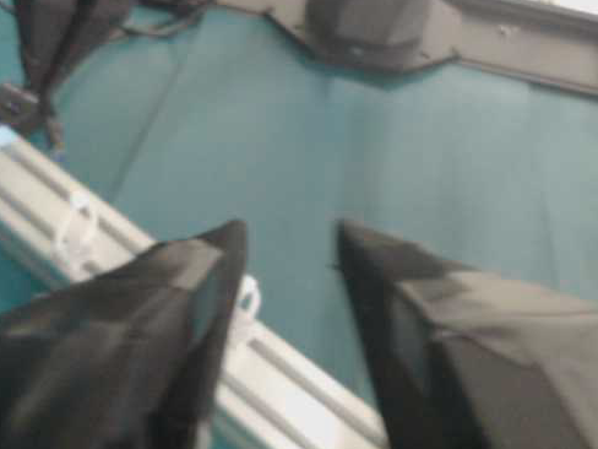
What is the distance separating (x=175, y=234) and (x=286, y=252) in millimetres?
79

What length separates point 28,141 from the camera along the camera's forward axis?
1.947 feet

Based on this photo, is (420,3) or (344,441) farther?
(420,3)

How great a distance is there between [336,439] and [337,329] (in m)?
0.100

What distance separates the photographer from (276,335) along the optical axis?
1.646 ft

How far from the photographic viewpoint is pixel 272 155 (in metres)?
0.634

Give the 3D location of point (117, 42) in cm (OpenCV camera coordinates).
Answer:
(-16.8, -16.8, 71.8)

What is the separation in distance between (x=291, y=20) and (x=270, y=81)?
0.099 m

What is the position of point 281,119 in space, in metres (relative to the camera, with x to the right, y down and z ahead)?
(-0.015, -0.090, 0.671)

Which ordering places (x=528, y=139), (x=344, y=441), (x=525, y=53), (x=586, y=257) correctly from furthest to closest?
(x=525, y=53) > (x=528, y=139) > (x=586, y=257) > (x=344, y=441)

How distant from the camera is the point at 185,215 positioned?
0.568 meters

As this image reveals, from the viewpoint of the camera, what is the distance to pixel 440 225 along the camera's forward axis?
0.606 metres

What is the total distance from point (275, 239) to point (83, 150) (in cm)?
16.7

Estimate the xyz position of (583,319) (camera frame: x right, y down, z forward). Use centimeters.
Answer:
(3.4, 1.1, 9.2)

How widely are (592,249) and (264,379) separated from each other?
310 mm

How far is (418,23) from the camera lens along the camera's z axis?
76.4 cm

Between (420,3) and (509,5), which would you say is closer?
(420,3)

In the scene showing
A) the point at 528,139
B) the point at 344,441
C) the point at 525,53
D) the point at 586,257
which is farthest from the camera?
the point at 525,53

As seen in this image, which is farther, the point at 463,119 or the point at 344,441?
the point at 463,119

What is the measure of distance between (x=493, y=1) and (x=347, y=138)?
0.360 meters

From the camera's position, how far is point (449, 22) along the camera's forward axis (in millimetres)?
828

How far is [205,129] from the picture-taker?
64.3 cm

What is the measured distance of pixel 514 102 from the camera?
0.758m
